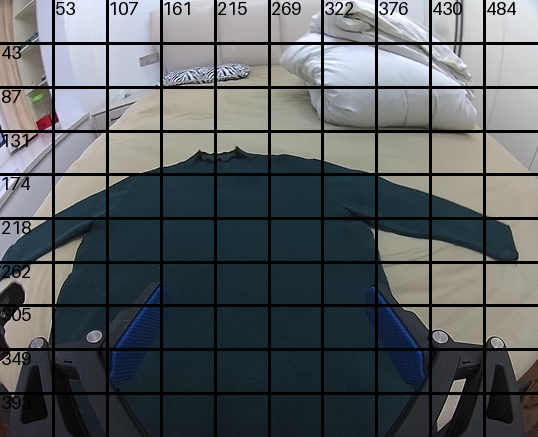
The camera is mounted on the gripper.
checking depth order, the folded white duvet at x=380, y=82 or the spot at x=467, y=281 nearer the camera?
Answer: That would be the spot at x=467, y=281.
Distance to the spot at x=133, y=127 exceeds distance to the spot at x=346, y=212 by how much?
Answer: 14.7 in.
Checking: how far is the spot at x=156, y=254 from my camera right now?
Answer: 13.4 in from the camera.
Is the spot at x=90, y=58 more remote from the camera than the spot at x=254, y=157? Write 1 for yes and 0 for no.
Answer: 1
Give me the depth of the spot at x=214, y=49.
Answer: I'd say 53.7 in.
